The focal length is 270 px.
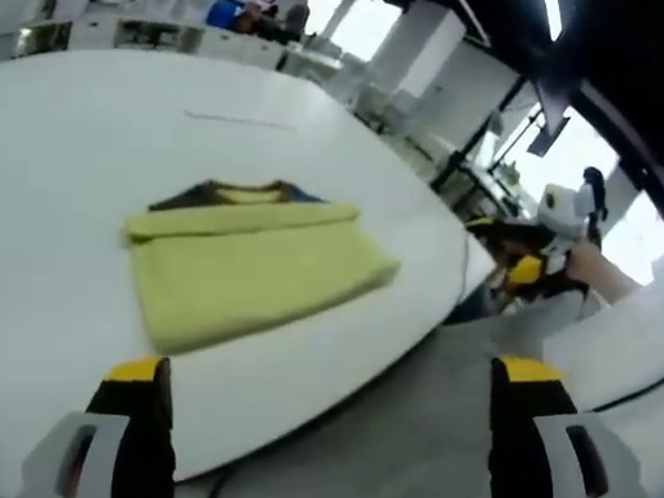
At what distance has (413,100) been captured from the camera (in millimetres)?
3388

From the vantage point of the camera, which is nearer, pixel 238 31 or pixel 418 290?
pixel 418 290

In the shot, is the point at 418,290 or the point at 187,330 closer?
the point at 187,330

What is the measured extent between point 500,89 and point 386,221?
16.207 ft

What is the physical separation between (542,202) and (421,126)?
5151 millimetres

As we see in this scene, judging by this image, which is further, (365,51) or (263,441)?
(365,51)

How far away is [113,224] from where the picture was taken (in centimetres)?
24.2

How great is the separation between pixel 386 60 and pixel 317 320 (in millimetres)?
4759

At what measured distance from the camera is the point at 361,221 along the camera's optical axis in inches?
19.85

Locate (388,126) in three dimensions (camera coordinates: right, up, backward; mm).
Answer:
(780, 1674, -3433)

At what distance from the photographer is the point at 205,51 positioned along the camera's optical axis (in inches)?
65.18

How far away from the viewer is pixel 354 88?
93.62 inches

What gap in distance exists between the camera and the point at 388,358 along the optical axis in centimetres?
32.0

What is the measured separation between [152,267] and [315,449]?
24.1 centimetres

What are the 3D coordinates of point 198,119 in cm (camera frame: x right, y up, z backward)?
(-27.7, 26.8, -47.7)

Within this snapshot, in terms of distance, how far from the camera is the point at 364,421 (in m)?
0.250

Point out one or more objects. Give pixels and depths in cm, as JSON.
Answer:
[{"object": "garment", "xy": [254, 265], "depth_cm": 31.3}]

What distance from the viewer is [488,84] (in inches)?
143.71
